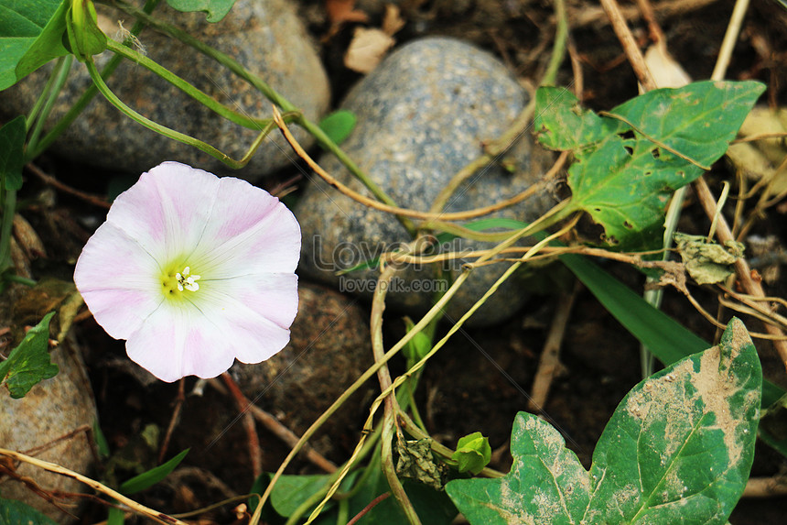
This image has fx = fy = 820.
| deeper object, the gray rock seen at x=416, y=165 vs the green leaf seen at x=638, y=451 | the gray rock |
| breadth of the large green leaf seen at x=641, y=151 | 0.033 meters |
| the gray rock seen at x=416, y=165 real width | 0.055 meters |
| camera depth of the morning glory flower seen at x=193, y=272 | 0.179 meters |
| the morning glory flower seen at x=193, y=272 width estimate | 0.044 meters |
